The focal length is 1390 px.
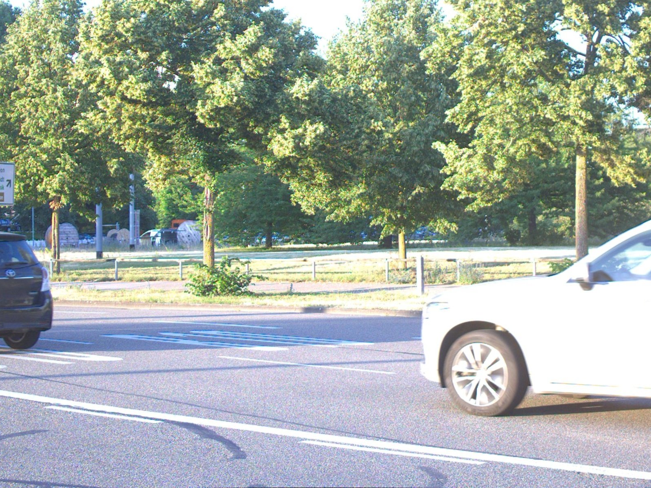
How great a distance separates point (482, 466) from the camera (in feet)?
30.4

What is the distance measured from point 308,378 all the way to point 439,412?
297cm

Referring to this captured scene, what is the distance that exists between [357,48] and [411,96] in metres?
2.20

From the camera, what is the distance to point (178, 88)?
32674 mm

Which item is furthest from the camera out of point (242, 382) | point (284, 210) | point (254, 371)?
point (284, 210)

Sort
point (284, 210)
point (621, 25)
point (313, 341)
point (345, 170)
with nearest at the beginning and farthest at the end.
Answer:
point (313, 341)
point (621, 25)
point (345, 170)
point (284, 210)

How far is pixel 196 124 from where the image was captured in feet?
109

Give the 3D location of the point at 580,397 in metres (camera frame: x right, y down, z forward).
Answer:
(2.04, 1.22, 11.16)

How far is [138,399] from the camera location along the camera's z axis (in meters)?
12.7

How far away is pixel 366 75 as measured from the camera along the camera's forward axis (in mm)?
38914

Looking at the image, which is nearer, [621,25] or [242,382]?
[242,382]

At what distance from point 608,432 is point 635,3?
16.5 m

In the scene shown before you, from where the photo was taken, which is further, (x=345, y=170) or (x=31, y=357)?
(x=345, y=170)

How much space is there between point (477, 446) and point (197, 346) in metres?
9.45

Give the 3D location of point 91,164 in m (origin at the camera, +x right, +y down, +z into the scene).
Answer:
(-7.43, -2.52, 44.27)

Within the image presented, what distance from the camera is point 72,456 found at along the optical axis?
957cm

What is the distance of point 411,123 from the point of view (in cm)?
4063

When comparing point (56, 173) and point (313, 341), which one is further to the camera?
point (56, 173)

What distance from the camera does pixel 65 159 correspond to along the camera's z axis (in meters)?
44.5

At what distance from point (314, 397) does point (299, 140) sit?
62.8ft

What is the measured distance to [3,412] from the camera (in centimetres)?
1188

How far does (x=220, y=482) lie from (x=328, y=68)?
25.5 m

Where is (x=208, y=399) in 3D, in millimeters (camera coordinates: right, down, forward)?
(-1078, 1430, 12844)
